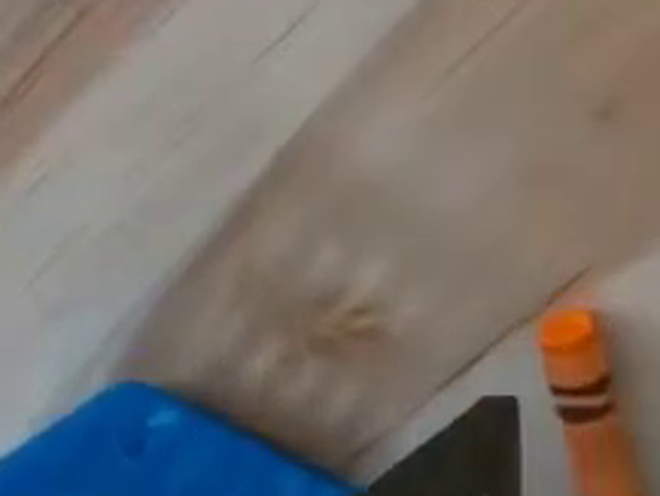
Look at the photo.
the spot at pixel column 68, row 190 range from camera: 15.4 centimetres.
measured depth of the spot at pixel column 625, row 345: 13.4 centimetres.
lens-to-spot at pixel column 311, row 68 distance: 13.0 centimetres.
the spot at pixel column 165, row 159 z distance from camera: 14.5 centimetres.
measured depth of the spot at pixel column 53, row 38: 14.1 centimetres.
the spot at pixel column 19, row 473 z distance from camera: 14.0 centimetres.
